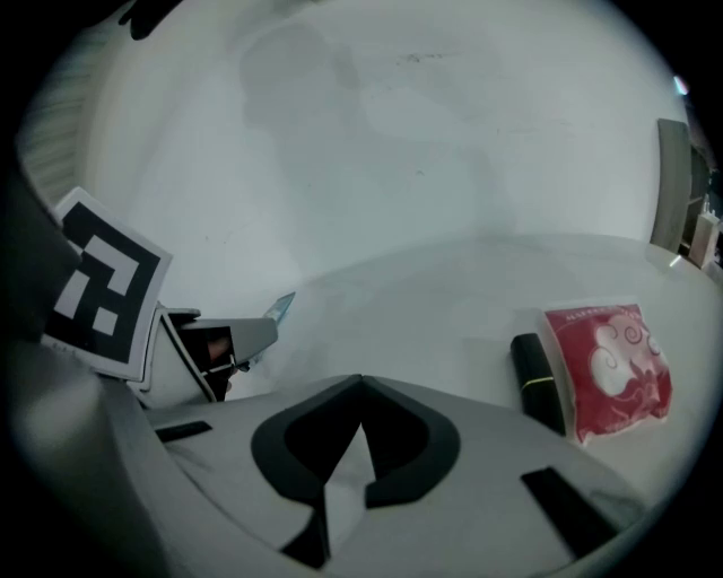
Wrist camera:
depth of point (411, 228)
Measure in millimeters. 280 mm
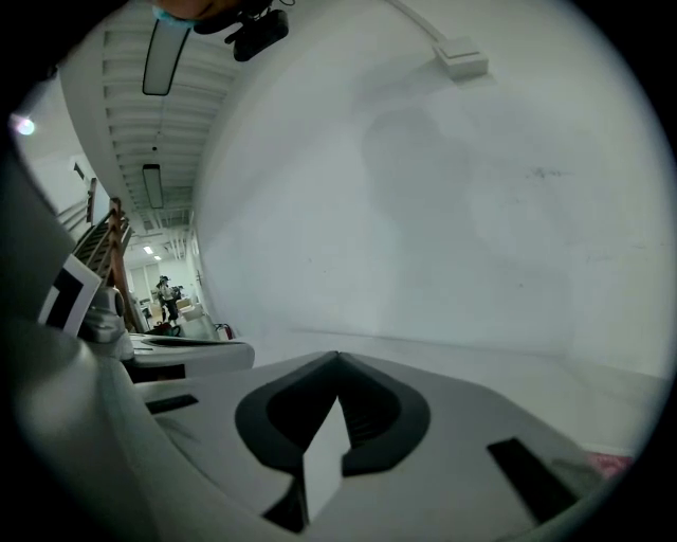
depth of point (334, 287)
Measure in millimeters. 434 mm
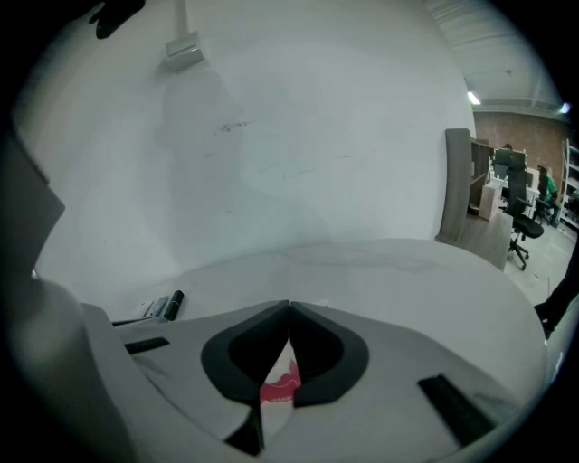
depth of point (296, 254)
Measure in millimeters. 314 mm
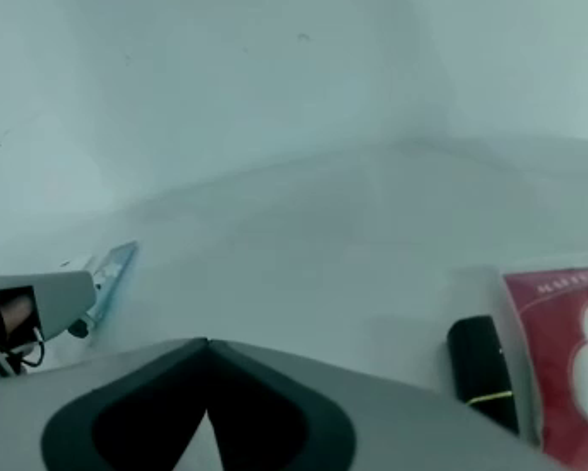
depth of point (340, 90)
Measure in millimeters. 255 mm
